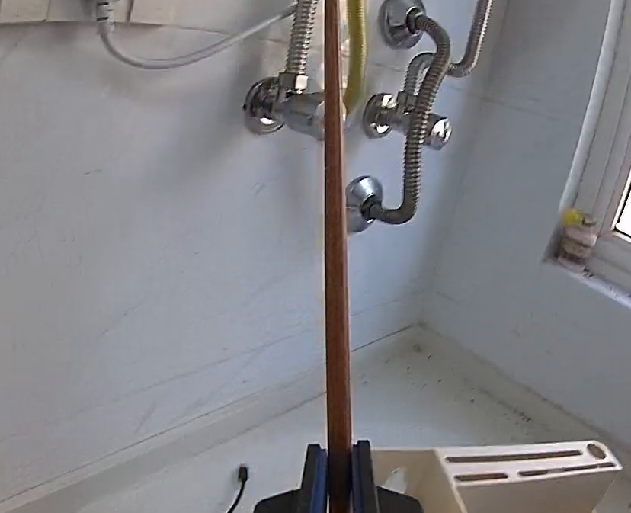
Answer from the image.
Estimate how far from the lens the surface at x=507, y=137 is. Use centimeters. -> ~58.4 centimeters
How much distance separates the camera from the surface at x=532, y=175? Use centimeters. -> ~56.8 centimeters
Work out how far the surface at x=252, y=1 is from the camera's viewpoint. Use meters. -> ~0.317 meters
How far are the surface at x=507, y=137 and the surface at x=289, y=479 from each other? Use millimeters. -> ~505 millimeters
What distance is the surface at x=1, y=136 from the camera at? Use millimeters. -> ~234 millimeters
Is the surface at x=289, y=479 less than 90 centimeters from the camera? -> yes
